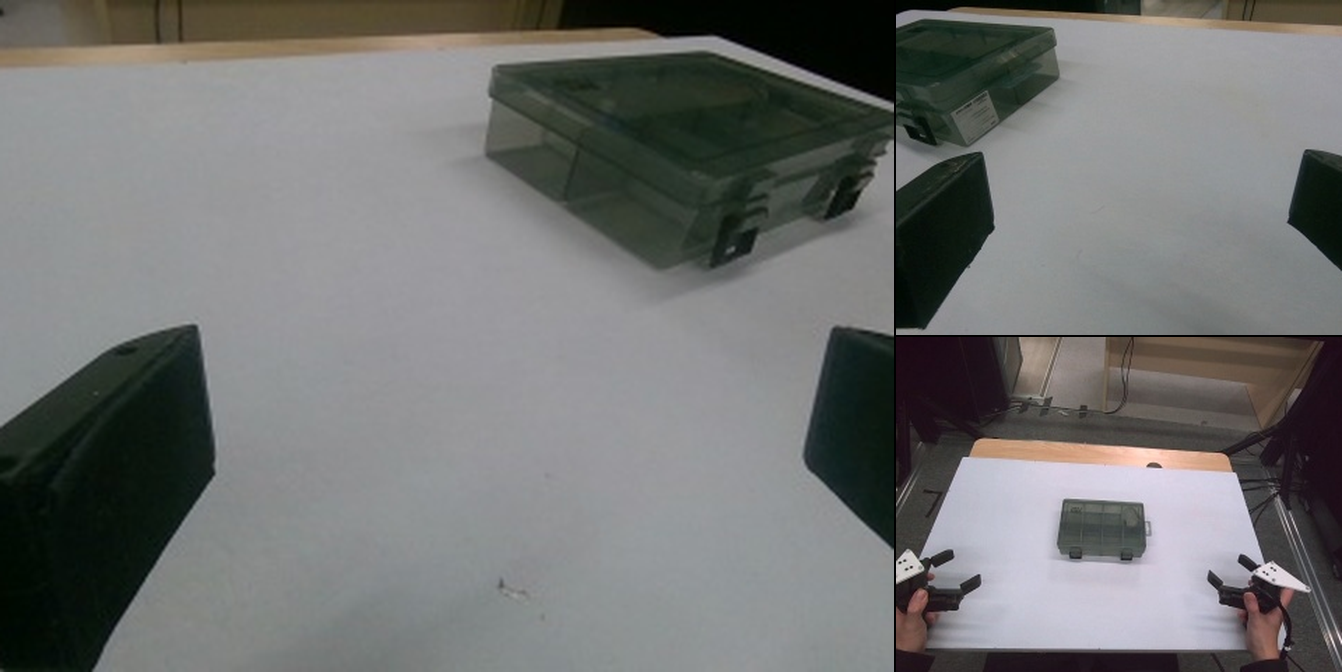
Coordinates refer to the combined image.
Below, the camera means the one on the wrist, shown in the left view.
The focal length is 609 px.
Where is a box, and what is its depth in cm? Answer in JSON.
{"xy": [690, 149], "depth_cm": 27.2}
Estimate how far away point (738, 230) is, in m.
0.26
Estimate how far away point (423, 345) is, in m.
0.21
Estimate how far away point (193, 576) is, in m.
0.14
